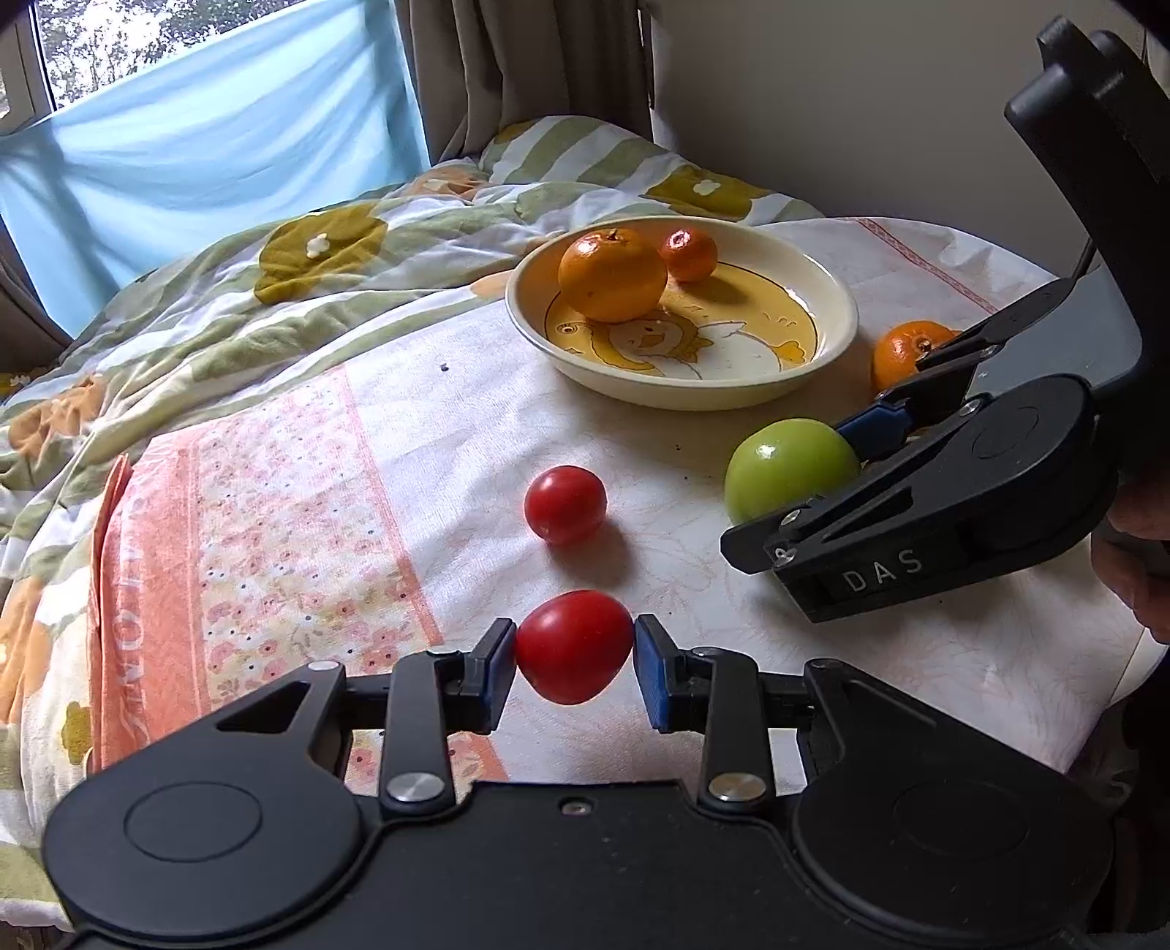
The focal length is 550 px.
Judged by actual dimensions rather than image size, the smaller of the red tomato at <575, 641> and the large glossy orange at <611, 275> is the red tomato.
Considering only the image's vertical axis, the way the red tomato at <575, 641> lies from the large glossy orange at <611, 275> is down.
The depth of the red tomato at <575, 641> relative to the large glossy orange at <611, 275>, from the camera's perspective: closer.
